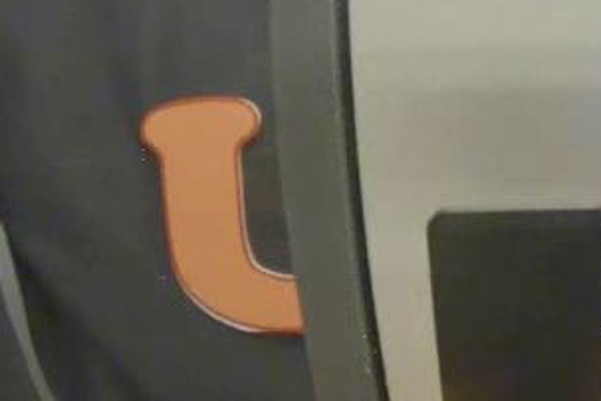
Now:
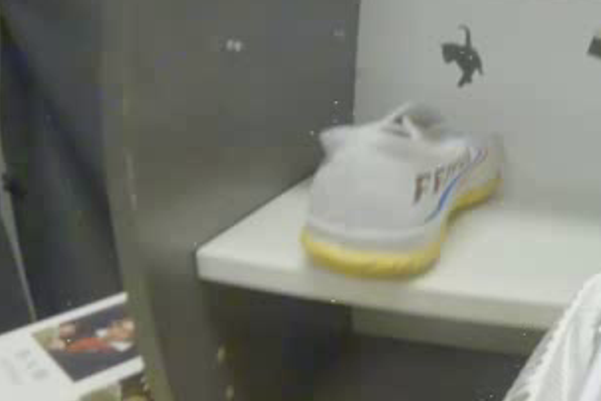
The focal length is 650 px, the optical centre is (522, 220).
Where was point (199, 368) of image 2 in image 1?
out of view
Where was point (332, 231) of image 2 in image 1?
out of view
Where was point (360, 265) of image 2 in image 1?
out of view
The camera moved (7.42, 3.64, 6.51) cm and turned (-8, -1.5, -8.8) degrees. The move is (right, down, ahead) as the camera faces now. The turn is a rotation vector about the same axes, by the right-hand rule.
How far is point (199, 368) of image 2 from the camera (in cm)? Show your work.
In image 1: out of view, so can't triangulate
Depth: about 30.5 cm
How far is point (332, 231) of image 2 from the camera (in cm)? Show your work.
In image 1: out of view, so can't triangulate
Depth: about 27.6 cm
